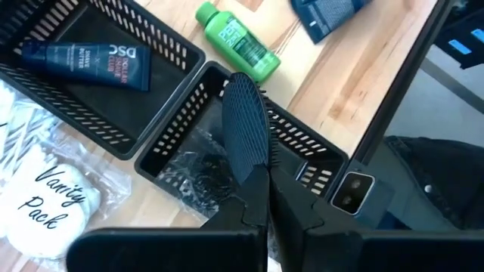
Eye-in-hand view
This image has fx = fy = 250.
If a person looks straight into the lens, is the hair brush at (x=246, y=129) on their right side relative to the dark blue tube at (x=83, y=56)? no
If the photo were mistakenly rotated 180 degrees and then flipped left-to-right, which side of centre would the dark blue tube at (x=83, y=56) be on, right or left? left
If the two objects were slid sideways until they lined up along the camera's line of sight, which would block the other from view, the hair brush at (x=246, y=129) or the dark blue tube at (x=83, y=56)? the hair brush
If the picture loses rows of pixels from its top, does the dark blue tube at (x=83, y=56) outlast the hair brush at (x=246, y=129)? no
